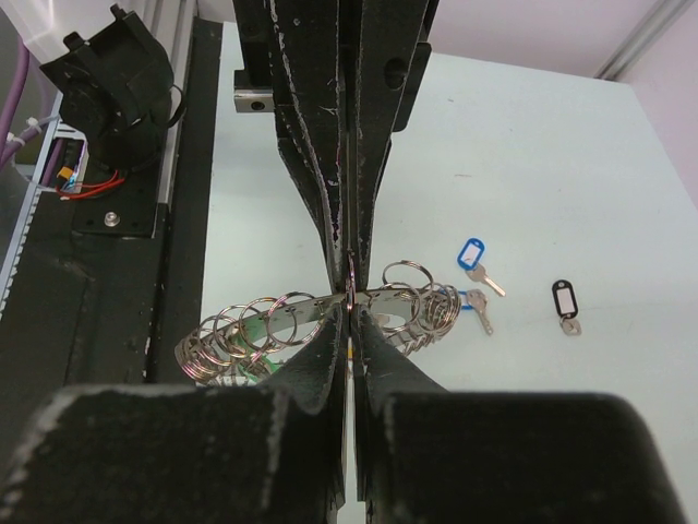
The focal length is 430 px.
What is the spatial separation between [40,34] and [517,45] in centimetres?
69.1

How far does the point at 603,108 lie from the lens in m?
0.701

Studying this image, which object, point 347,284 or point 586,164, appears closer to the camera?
point 347,284

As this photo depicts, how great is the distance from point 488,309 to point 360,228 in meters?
0.353

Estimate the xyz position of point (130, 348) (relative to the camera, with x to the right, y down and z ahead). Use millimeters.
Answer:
(-195, 73, 369)

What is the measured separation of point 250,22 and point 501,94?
1.960 ft

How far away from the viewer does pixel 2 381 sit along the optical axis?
335mm

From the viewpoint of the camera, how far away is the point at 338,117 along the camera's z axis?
14.1 centimetres

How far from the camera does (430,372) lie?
0.422m

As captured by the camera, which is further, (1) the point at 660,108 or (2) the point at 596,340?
(1) the point at 660,108

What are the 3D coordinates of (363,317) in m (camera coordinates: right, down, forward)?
(0.003, 0.016, 0.129)

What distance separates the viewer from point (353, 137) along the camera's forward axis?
0.483 feet

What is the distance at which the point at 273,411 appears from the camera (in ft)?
0.114

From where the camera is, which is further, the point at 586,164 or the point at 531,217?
the point at 586,164

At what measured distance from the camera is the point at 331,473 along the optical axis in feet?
0.200

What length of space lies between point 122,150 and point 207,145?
10.6 centimetres

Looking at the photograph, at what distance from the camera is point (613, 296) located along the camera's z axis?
0.520 meters

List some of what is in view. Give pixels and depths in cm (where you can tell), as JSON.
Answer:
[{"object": "blue-tagged key", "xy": [471, 254], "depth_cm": 49.6}, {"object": "black-tagged key", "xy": [564, 295], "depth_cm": 49.2}, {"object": "band", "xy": [250, 328]}]
